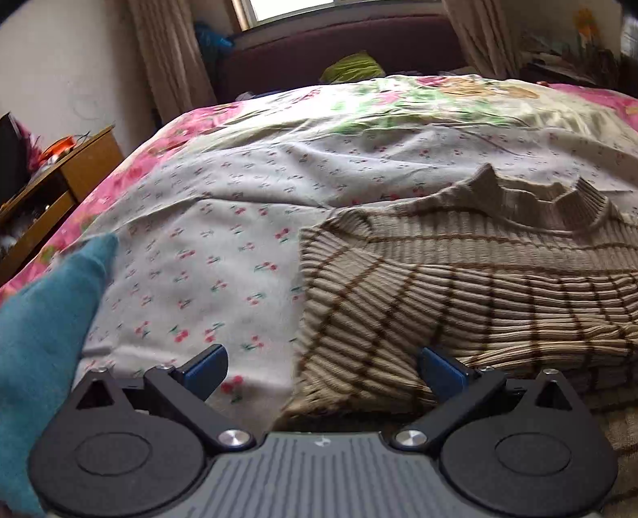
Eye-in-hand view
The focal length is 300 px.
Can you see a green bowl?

no

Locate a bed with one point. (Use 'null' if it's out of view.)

(247, 256)

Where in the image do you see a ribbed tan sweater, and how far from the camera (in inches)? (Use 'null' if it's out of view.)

(461, 297), 5.8 inches

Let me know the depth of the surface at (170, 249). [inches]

10.3 inches

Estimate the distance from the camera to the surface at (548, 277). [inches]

6.2 inches

